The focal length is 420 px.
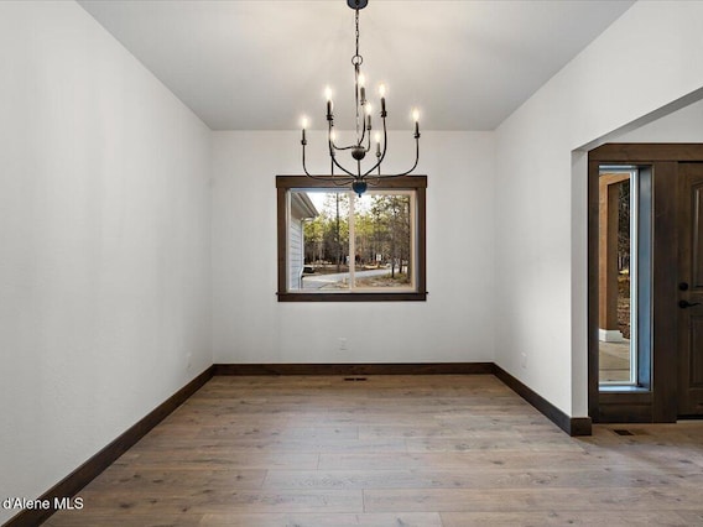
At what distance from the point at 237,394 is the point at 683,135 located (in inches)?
175

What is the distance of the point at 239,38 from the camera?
2783mm

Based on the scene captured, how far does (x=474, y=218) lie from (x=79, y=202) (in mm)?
3816

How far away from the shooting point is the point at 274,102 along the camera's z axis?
3873 mm

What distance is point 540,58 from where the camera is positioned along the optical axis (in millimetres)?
3062

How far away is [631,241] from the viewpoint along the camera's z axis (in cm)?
344

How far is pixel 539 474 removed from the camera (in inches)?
100

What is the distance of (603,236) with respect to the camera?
13.8 feet

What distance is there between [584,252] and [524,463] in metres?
1.57

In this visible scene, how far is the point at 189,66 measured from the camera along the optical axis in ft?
10.4

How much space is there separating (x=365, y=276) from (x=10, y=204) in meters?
3.56

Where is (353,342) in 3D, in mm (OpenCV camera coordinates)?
(21, 894, 4793)

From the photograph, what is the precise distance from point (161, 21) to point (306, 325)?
3171mm

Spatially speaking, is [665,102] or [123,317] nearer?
[665,102]

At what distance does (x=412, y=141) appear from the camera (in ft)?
15.7

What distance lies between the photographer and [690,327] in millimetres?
3361

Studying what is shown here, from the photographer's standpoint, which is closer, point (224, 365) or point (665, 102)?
point (665, 102)

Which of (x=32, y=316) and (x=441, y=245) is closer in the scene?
(x=32, y=316)

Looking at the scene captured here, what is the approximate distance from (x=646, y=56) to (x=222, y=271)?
4109 millimetres

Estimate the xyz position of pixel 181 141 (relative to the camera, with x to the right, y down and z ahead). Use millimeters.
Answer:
(-1570, -1126, 3885)

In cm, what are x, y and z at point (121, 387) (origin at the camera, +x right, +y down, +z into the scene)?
(-154, 83, 283)

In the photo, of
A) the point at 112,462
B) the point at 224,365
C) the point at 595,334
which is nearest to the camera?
the point at 112,462

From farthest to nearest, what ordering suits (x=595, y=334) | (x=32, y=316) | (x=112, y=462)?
(x=595, y=334) → (x=112, y=462) → (x=32, y=316)
